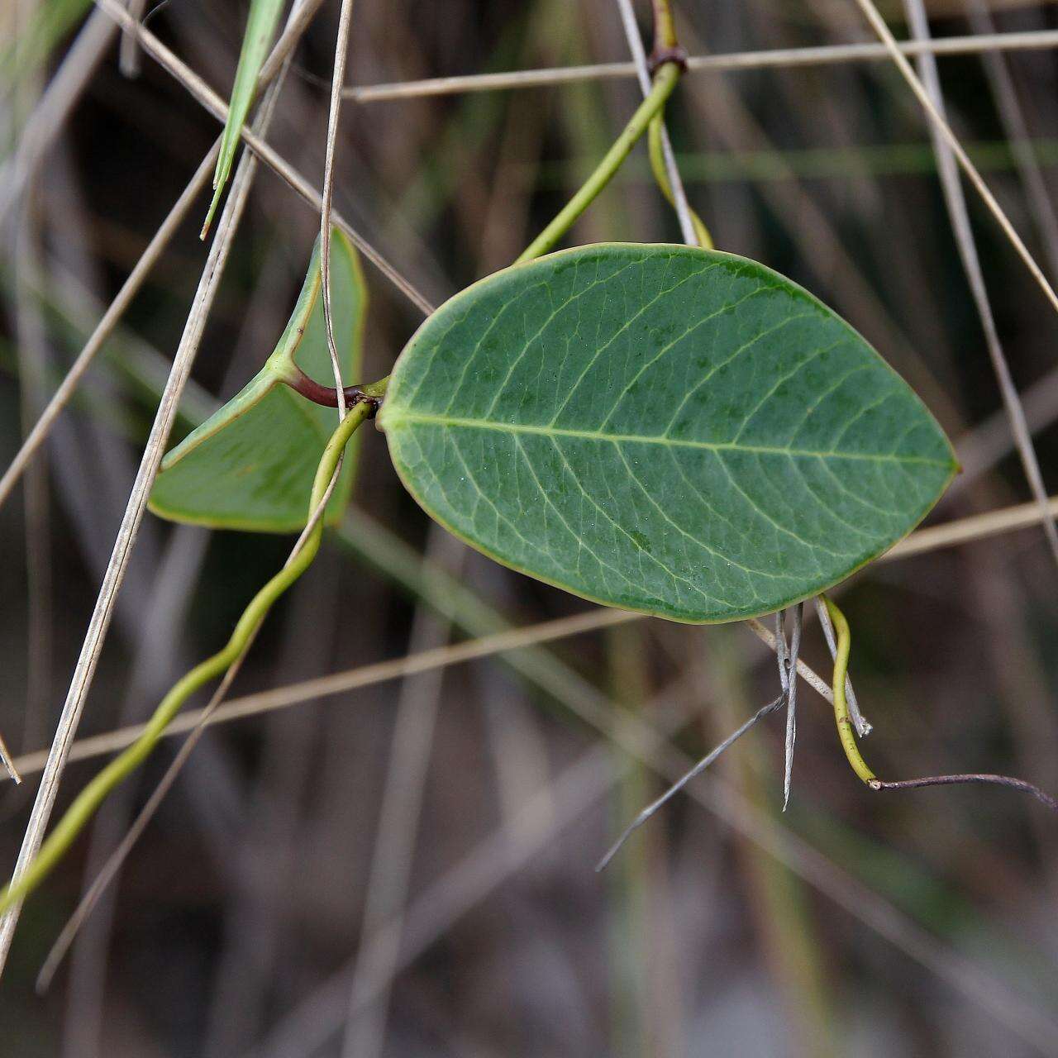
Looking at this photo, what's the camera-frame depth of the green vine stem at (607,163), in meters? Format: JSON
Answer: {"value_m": 0.161}
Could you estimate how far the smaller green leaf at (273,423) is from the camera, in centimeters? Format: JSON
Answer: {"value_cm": 15.5}
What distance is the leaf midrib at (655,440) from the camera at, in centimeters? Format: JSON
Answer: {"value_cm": 14.4}
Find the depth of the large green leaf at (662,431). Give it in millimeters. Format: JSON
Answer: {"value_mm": 144}
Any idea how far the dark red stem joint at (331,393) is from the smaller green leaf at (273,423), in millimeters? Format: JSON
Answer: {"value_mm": 10}
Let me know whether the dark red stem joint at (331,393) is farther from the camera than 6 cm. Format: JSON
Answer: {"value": true}
